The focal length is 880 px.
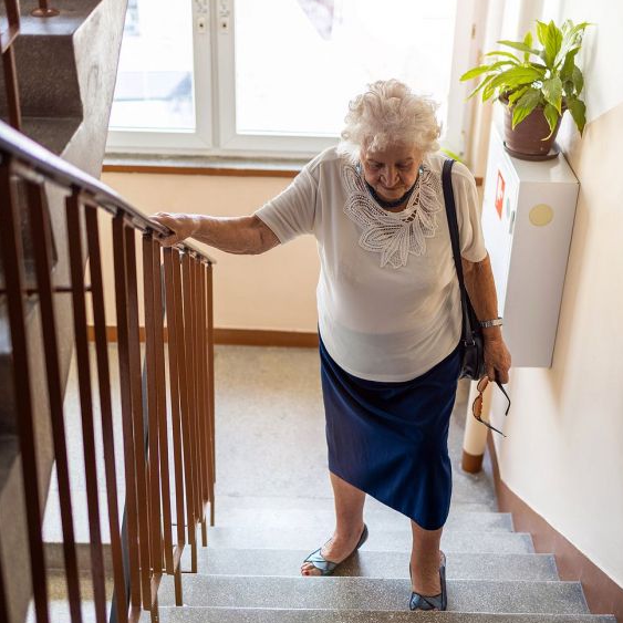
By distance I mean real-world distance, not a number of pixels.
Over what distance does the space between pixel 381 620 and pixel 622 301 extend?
3.45ft

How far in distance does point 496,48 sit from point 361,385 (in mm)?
2164

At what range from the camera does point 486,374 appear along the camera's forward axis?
8.14ft

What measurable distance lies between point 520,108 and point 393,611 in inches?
58.1

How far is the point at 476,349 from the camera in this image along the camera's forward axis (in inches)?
94.9

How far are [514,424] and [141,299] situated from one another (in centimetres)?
190

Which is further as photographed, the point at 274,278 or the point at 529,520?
the point at 274,278

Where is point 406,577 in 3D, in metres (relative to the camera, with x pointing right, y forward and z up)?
(0.30, 2.72, -0.82)

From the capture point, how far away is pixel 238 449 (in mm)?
3990

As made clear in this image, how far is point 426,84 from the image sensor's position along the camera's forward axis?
14.1ft

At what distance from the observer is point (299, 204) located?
222 cm

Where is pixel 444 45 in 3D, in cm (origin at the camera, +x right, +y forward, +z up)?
(64, 422, 128)

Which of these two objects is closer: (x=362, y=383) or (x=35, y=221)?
(x=35, y=221)

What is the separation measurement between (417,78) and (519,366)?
6.17ft

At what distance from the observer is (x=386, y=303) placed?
220 cm

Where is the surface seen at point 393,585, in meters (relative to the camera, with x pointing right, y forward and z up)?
(0.24, 2.58, -0.81)

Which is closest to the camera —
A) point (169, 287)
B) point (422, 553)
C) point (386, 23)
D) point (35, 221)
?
point (35, 221)

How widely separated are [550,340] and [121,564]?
1.70 m

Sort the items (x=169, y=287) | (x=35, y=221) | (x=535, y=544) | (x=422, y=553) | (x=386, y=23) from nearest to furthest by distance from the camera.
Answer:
(x=35, y=221), (x=169, y=287), (x=422, y=553), (x=535, y=544), (x=386, y=23)

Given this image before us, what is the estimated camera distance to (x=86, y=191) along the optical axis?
131cm

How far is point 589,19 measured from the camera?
257cm

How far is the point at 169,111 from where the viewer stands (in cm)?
441

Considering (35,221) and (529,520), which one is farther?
(529,520)
